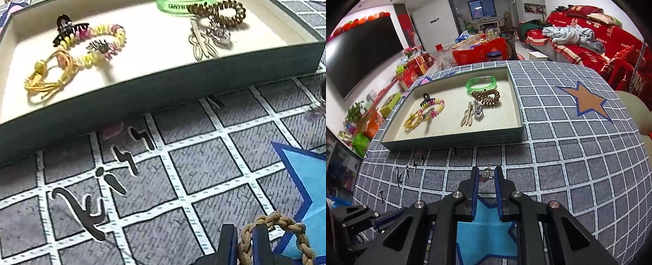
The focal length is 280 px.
farther item, the spot at (213,212) vs the spot at (144,165) = The spot at (144,165).
the spot at (227,140) depth = 18.7 centimetres.
the spot at (206,187) distance from lens = 16.6 centimetres.
the spot at (198,178) distance from lens = 17.0 centimetres.
the spot at (30,164) distance to camera = 18.9 centimetres.
the spot at (129,176) depth = 17.5 centimetres.
line length the spot at (30,164) to the spot at (198,178) = 12.0 centimetres.
straight-line distance the spot at (213,212) to the spot at (144,165) = 5.3 centimetres.
